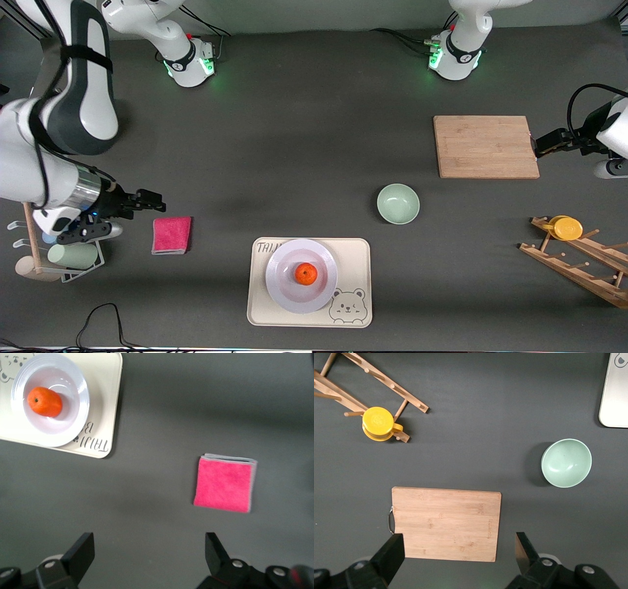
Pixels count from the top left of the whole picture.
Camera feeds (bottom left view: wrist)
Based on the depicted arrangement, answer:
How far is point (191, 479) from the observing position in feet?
1.473

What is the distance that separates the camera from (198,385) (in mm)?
421

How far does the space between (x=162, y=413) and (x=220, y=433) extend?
0.140 meters

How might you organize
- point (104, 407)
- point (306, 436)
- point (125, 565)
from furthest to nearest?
point (125, 565) → point (104, 407) → point (306, 436)

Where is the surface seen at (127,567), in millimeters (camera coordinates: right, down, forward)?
(-84, 262, 513)

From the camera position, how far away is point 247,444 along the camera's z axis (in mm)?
415

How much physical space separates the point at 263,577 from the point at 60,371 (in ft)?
1.819

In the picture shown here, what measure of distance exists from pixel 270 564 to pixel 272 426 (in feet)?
1.025

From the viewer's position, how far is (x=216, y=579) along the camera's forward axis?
0.087 metres

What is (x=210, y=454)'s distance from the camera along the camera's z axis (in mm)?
429

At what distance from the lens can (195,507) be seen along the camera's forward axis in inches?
17.92

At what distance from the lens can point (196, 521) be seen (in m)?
0.459

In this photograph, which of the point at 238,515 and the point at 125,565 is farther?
the point at 125,565

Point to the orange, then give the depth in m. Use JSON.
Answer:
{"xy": [44, 401], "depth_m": 0.446}

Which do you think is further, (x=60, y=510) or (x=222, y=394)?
(x=60, y=510)

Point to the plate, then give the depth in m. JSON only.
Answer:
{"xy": [74, 383], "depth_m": 0.461}

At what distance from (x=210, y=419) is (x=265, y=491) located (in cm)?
20.0

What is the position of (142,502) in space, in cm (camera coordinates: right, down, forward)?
(-4.2, 7.7, 48.1)

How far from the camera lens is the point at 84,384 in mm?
441
